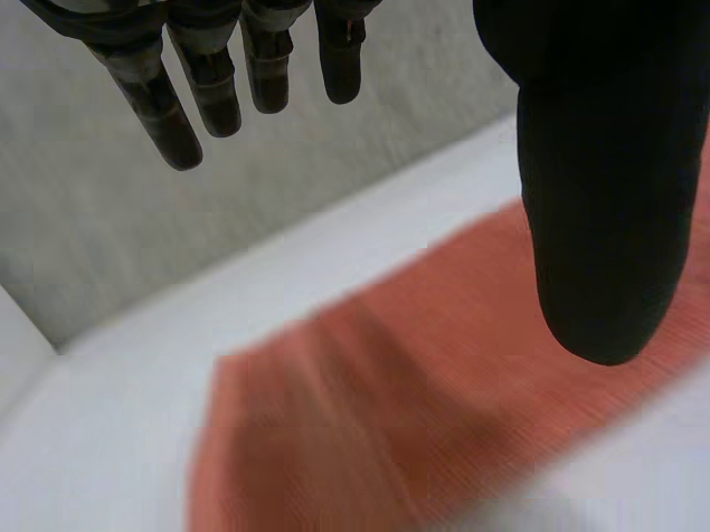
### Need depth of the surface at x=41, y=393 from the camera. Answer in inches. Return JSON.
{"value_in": 18.8}

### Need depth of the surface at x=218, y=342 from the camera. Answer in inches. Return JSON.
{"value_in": 15.8}

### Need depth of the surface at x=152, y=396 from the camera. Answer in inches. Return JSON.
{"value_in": 14.2}

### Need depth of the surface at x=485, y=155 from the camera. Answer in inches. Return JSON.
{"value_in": 22.1}

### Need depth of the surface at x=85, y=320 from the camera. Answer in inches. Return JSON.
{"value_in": 24.2}

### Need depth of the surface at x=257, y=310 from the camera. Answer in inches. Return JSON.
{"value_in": 17.0}

